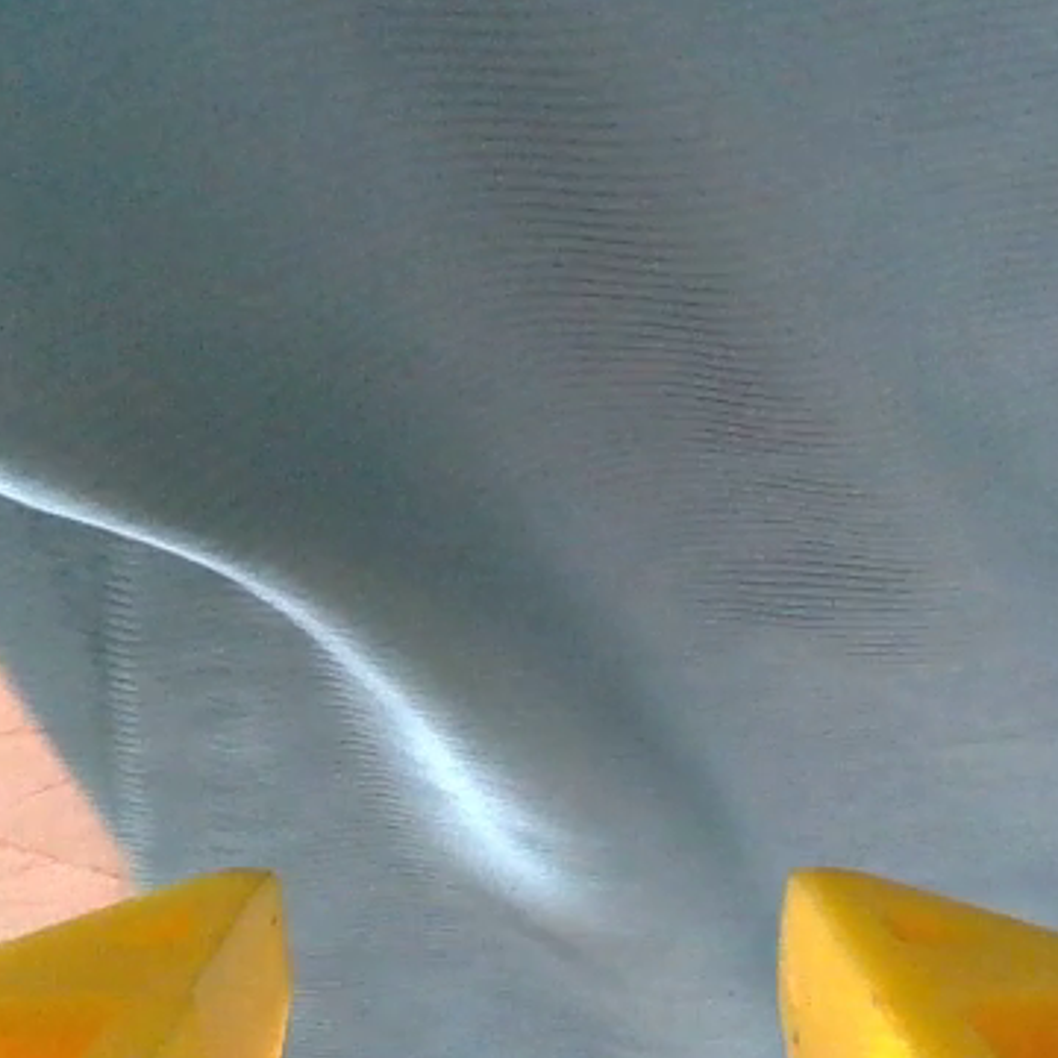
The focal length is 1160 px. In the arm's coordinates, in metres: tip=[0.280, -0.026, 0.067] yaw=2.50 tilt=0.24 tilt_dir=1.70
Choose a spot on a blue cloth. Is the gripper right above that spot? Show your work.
Blue cloth: pixel (595, 360)
Going straight down, the gripper lands at: (454, 543)
Gap right in the image ~ 0.015 m
Gap up in the image ~ 0.023 m
Image right, in the arm's axes = (cos(yaw), sin(yaw)) = (cos(2.50), sin(2.50)) = (-0.801, 0.598)
Image up, in the arm's axes = (-sin(yaw), cos(yaw)) = (-0.598, -0.801)
Move = gap right * image right + gap up * image up = 0.015 * (-0.801, 0.598) + 0.023 * (-0.598, -0.801) = (-0.026, -0.009) m
Goal = tip + move = (0.280, -0.026) + (-0.026, -0.009) = (0.254, -0.035) m
Distance to move = sqrt((-0.026)**2 + (-0.009)**2) = 0.028 m
Lined up (within 0.02 m)? 0.028 >= 0.02, so no
